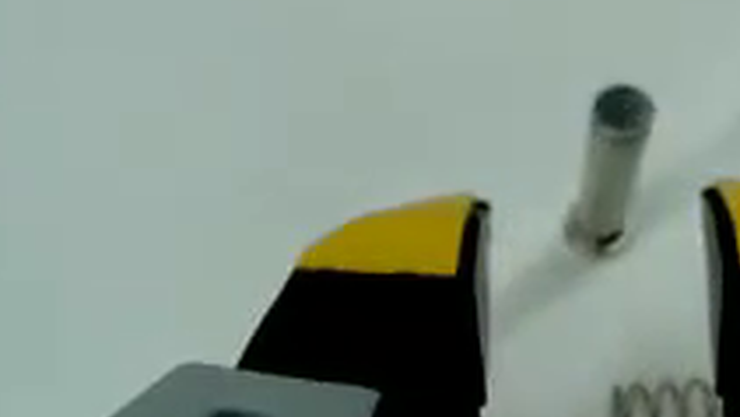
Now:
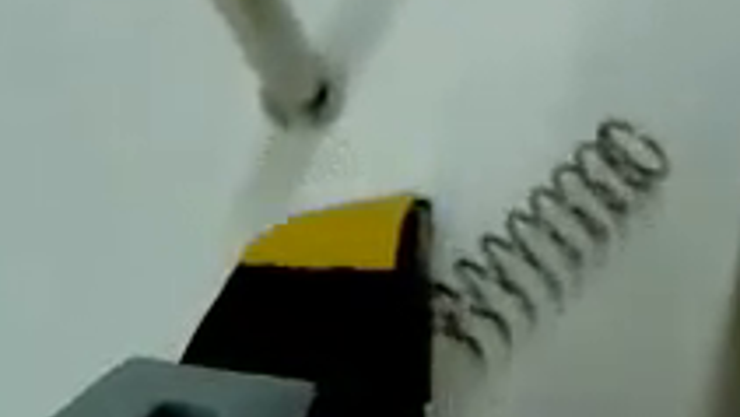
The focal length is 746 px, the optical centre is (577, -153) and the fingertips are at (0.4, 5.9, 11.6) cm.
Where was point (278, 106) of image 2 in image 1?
[578, 232]
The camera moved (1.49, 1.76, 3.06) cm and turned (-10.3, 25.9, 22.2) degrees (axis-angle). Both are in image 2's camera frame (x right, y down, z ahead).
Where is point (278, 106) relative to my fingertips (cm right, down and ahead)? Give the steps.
Same point in image 1: (578, 232)
Lens distortion: too large to triangulate
Estimated depth: about 12.6 cm
Right of the camera: about -5.6 cm
Down from the camera: about 4.9 cm
From the fingertips = (right, down, depth) - fingertips = (-5.6, 4.9, 12.6) - (0.4, 5.9, 11.6) = (-6.0, -1.0, 1.0) cm
Would closing now pinch that exact spot? no
